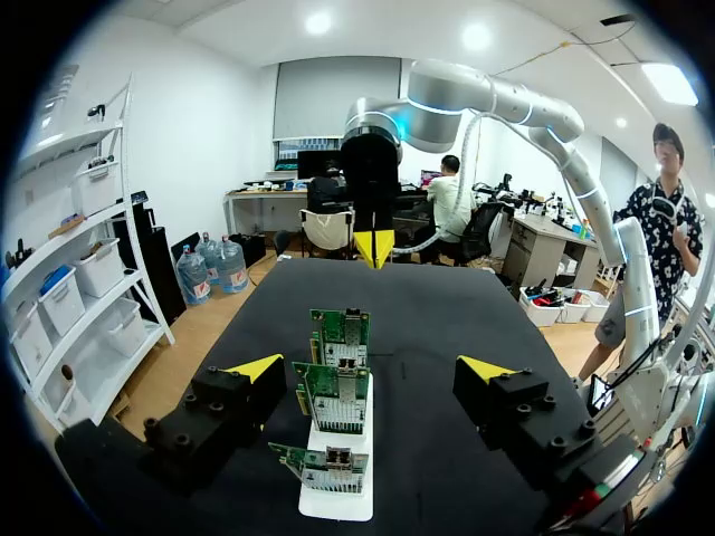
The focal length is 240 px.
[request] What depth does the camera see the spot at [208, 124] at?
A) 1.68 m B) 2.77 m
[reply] A
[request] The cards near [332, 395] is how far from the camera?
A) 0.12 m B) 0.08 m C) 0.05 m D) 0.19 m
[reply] D
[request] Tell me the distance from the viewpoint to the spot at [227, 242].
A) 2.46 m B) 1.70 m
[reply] B
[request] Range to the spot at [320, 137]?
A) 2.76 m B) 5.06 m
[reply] A
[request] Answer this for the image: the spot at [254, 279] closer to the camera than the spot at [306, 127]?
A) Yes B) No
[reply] A
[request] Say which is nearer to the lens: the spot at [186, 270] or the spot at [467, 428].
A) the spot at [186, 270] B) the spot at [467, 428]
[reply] B
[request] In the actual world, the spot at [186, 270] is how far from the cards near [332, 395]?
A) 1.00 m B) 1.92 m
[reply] B
